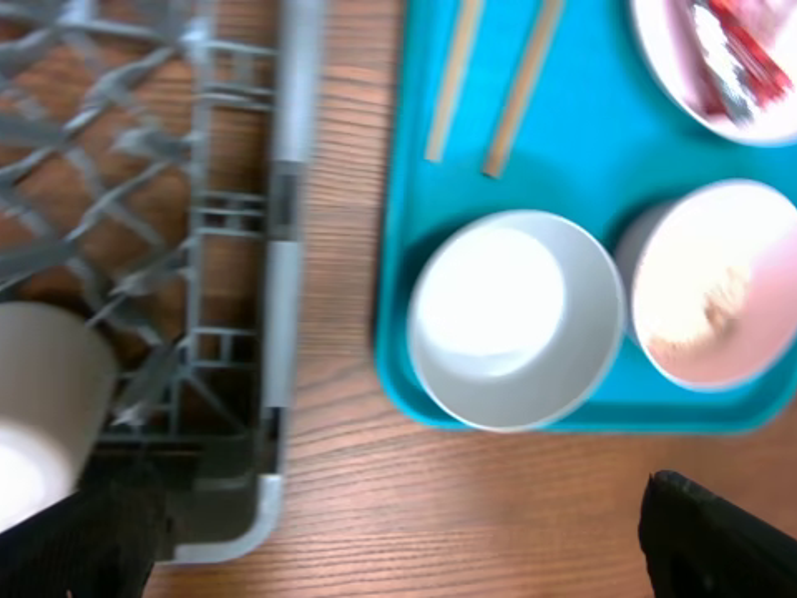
How far left or right should I steer the arm to line up with the smaller white dish at [515, 318]?
Right 2.6 inches.
How big is the sideways gap from the hand to the thin wooden stick at [545, 27], and which way?
Right 3.0 inches.
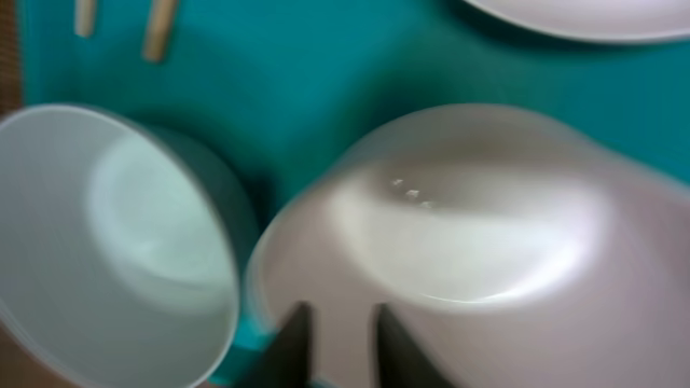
How far left or right should I steer the arm to line up with the white plate at [595, 21]?
Right 3.1 inches.
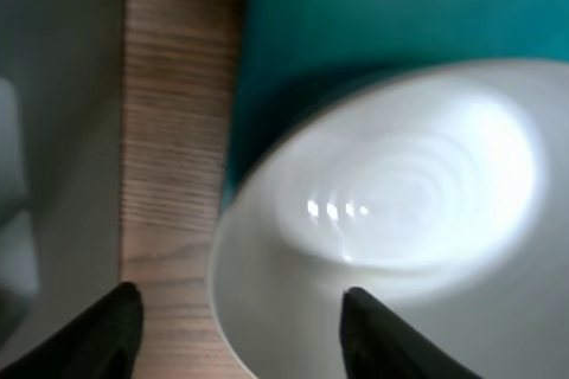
How far left or right should I steer the arm to line up with the smaller white dish at [433, 199]?
Right 2.6 inches.
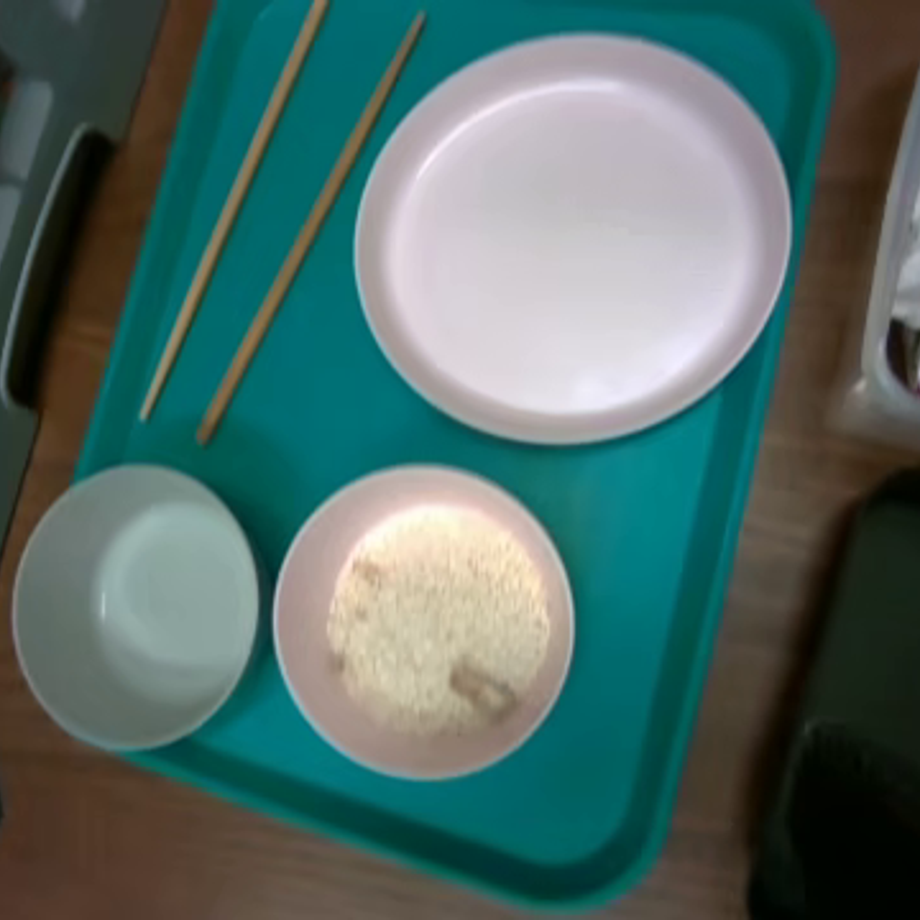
How far left or right should I steer the arm to line up with the white plate at [576, 221]?
Right 3.3 inches.
